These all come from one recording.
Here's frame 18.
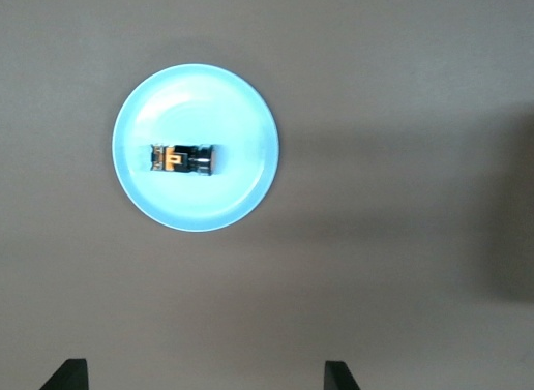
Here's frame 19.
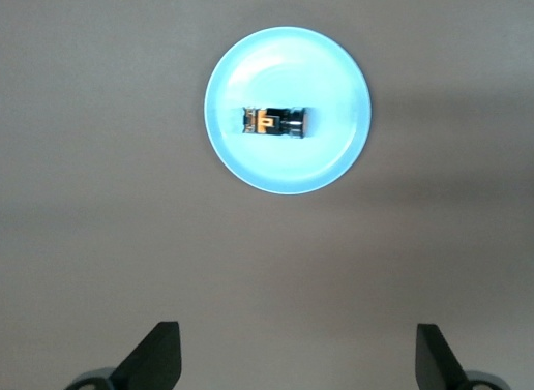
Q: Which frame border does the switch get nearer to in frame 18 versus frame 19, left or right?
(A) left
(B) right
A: A
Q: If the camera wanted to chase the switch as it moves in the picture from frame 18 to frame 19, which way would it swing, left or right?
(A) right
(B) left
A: A
